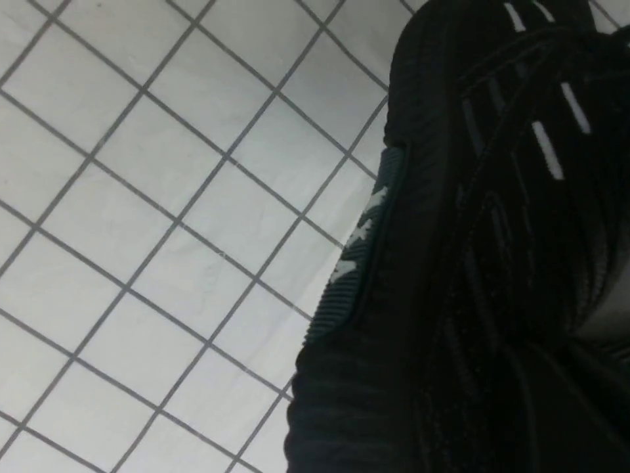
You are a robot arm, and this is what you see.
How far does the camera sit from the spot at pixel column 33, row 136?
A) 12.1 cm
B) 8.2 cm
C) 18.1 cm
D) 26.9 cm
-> D
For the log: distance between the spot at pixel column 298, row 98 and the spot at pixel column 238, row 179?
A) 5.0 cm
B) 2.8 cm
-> A
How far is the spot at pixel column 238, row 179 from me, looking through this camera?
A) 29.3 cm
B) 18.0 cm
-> A
